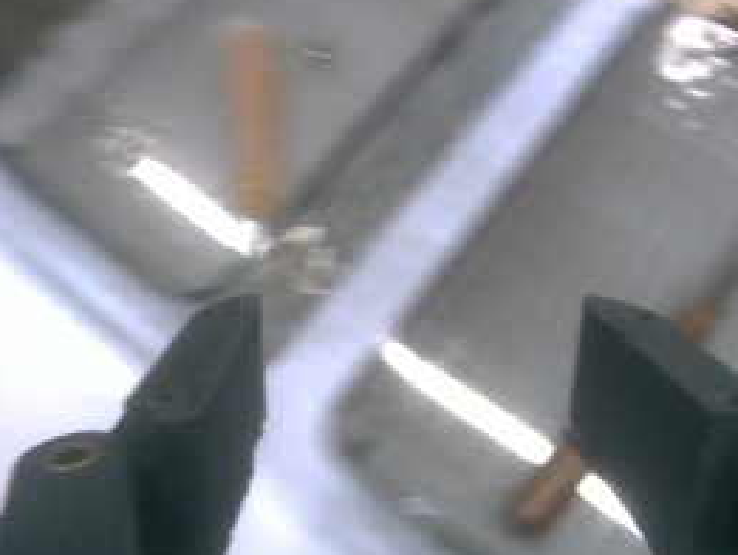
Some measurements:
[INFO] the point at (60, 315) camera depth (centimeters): 23.5
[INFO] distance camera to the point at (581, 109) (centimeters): 26.7
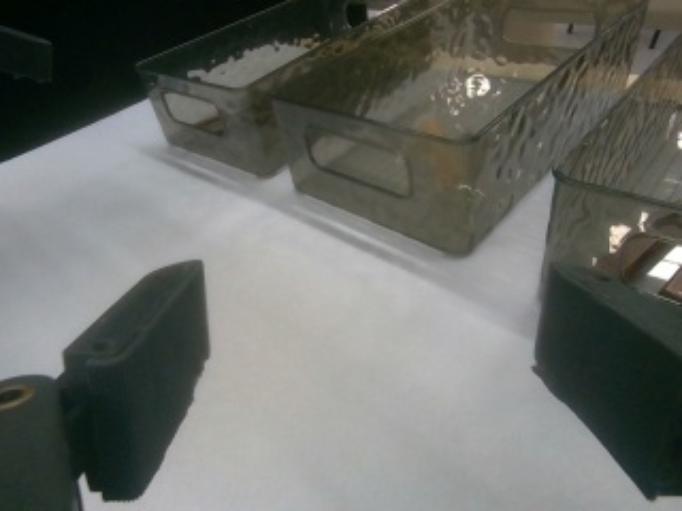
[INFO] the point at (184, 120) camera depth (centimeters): 40.4
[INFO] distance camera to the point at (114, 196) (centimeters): 39.3
